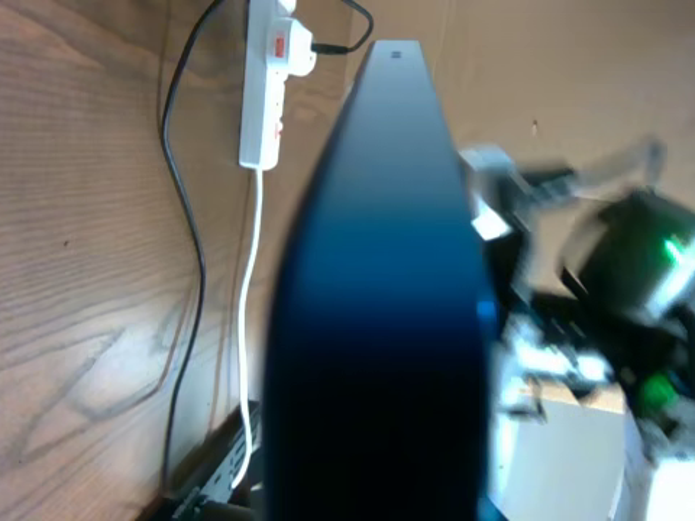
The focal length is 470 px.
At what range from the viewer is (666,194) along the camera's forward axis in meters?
0.792

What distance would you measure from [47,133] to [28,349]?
0.124 meters

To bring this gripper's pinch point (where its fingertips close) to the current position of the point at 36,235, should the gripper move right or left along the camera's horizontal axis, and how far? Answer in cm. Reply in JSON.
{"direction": "left", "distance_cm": 18.2}

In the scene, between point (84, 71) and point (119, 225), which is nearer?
point (84, 71)

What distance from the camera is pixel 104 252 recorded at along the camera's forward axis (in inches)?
13.33

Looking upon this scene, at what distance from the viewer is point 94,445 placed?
1.187ft

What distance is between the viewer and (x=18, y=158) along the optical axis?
0.260 m

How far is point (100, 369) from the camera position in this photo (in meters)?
0.355

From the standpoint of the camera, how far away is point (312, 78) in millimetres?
725

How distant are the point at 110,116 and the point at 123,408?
22.5 centimetres

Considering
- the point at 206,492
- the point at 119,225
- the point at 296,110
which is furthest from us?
the point at 296,110

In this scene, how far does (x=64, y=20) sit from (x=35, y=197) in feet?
0.322

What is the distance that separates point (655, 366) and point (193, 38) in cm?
41.3

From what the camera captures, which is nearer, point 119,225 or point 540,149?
point 119,225

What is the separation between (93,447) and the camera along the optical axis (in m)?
0.361

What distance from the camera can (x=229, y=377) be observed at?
594 millimetres

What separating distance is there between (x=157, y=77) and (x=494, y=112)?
2.122 ft

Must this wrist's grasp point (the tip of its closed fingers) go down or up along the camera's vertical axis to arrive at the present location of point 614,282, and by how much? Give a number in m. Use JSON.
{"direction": "up", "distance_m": 0.021}

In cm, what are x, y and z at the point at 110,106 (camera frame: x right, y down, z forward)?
(-15.2, -10.0, 32.0)

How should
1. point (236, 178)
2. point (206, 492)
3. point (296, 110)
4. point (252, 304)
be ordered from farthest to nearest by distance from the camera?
point (296, 110) > point (252, 304) > point (236, 178) > point (206, 492)

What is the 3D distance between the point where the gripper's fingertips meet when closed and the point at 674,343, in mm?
240

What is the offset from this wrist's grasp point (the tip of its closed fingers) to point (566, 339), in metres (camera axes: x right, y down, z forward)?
(0.118, 0.012, 0.164)

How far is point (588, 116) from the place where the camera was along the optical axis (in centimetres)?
80.1

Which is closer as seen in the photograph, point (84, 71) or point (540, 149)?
point (84, 71)

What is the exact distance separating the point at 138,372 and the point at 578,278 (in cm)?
34.6

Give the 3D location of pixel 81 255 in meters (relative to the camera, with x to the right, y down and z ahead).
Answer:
(-0.168, -0.003, 0.316)

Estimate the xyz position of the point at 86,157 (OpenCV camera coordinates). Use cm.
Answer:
(-16.0, -6.4, 30.6)
